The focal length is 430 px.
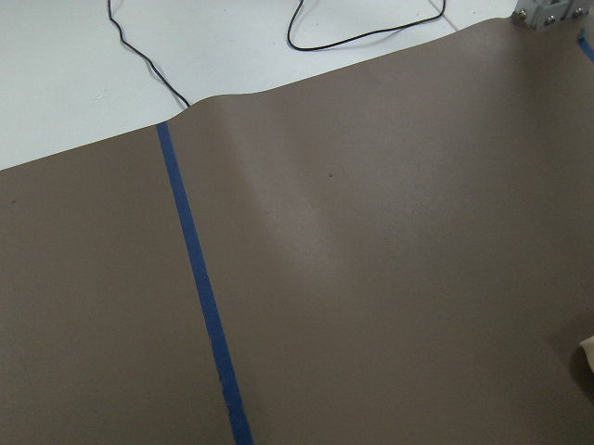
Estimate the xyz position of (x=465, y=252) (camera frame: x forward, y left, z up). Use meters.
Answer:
(0.307, -0.120, -0.020)

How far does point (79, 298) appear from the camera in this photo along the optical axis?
310mm

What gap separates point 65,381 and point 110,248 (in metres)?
0.098

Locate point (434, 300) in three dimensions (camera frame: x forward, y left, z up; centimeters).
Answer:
(29.0, -9.2, -5.1)

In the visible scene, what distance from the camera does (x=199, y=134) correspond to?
38.4 centimetres

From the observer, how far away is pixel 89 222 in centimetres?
34.3

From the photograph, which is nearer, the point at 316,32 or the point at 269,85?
the point at 269,85

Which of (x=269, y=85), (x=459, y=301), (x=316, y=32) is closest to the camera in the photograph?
(x=459, y=301)

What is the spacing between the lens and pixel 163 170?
1.201 feet

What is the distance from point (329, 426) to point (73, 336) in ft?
0.596

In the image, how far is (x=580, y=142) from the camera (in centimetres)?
35.0

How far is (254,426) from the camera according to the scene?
0.258 m

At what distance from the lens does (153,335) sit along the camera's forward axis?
29.2cm

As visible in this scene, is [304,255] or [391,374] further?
[304,255]

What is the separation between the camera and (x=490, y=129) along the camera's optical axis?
0.364 m

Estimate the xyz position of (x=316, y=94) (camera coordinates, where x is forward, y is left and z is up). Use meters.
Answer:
(0.401, -0.018, 0.122)

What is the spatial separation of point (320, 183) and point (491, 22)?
0.850ft

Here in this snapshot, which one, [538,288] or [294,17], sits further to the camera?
[294,17]

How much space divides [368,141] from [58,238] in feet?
0.858

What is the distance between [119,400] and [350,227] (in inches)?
7.64

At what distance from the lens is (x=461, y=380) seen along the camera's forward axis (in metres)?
0.263

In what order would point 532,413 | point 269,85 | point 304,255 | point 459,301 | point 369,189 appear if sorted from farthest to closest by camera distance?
point 269,85 > point 369,189 > point 304,255 > point 459,301 > point 532,413

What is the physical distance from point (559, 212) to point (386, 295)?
0.480ft
